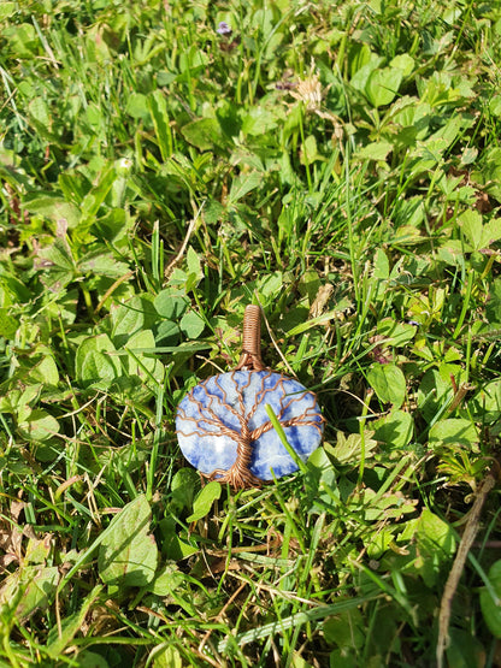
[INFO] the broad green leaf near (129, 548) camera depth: 0.208 meters
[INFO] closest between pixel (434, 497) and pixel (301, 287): pixel (434, 497)
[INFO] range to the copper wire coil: 0.224 meters
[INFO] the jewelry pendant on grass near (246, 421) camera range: 0.213 meters
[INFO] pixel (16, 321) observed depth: 0.248 meters
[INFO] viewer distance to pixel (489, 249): 0.248 meters
